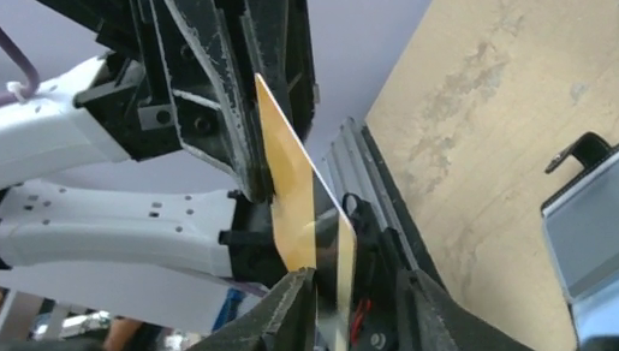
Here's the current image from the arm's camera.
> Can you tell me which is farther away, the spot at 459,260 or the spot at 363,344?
The spot at 363,344 is further.
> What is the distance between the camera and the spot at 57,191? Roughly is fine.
It's roughly 467 millimetres from the lens.
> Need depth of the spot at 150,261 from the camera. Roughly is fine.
Roughly 468 millimetres from the viewpoint.
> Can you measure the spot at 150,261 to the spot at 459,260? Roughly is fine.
That's roughly 263 millimetres.
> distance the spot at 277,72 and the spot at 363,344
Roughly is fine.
The distance is about 359 millimetres.
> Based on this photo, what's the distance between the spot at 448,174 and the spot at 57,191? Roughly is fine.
Best guess: 340 millimetres.
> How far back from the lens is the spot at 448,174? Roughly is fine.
It's 463 millimetres away.
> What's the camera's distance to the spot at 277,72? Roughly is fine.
Close to 174 millimetres.
